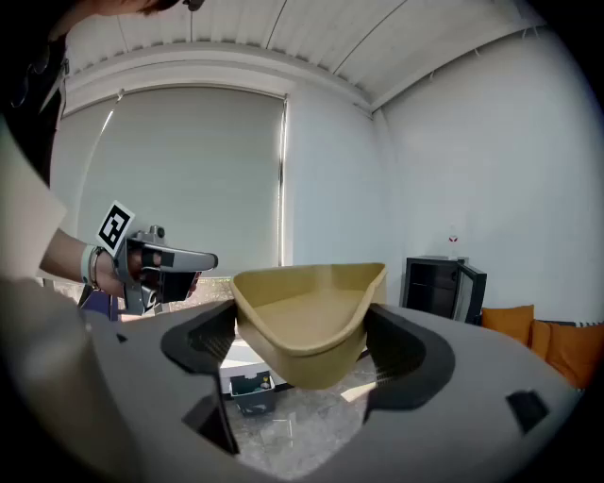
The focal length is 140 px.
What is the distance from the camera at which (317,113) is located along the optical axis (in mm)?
1014

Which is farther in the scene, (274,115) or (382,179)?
(382,179)

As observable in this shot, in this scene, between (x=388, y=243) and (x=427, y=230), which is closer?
(x=427, y=230)

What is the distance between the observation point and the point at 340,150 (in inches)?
42.57

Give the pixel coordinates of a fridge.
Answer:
(438,289)

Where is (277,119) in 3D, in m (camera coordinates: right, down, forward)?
(-0.224, -1.091, 1.072)

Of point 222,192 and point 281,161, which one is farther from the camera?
point 281,161

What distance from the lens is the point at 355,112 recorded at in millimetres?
1236

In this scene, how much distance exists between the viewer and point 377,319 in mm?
62

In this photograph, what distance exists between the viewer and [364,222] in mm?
1143

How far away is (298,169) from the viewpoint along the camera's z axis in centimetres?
91.0

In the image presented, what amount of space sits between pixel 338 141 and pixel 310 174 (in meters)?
0.496

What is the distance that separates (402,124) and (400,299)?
1.790 metres

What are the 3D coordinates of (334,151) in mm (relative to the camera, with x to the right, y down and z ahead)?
(266, -719, 1056)

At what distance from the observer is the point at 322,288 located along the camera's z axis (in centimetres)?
15.3

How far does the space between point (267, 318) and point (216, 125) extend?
4.555 feet

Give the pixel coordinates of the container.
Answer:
[307, 311]

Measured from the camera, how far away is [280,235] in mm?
1051

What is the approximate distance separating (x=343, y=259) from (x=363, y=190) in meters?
0.647
